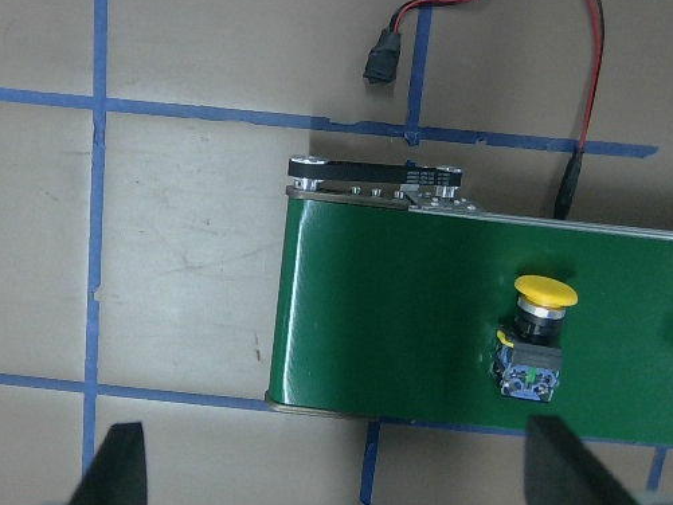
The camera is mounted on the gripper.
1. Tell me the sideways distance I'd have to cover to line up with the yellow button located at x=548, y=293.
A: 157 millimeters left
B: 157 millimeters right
B
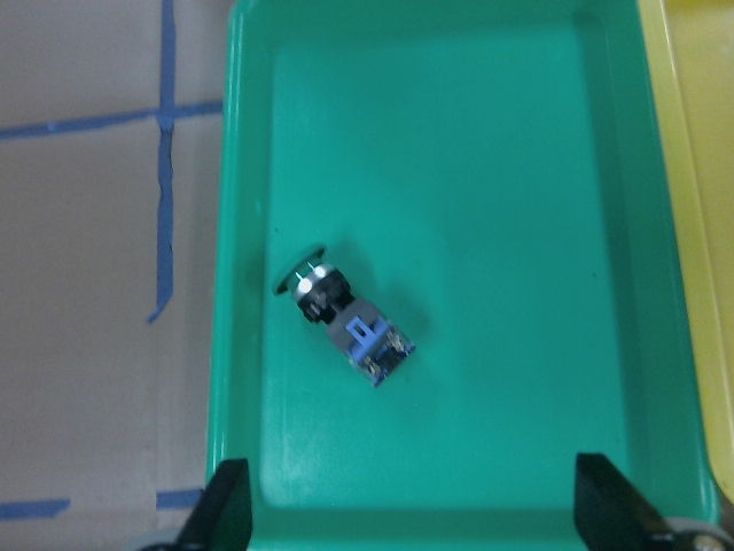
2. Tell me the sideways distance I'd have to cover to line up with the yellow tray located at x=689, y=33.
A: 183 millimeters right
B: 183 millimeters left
A
